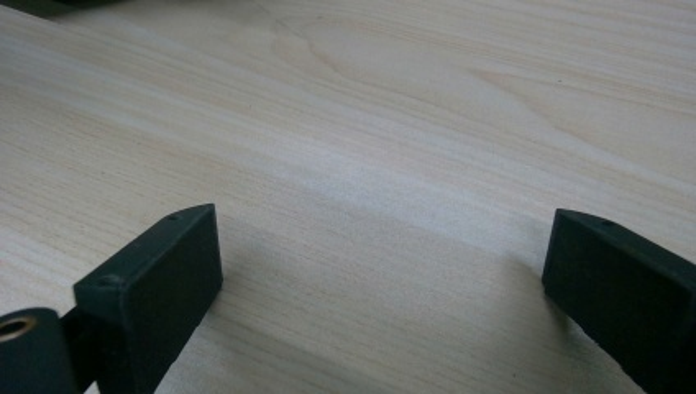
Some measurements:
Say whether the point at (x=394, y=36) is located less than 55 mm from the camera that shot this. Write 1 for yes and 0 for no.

0

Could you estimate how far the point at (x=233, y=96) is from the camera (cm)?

Approx. 9.5 cm.

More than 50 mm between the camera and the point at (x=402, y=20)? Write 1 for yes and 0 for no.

1

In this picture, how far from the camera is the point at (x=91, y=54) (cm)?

Approx. 10.3 cm.

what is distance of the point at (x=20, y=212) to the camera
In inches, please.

Approx. 3.1 in.

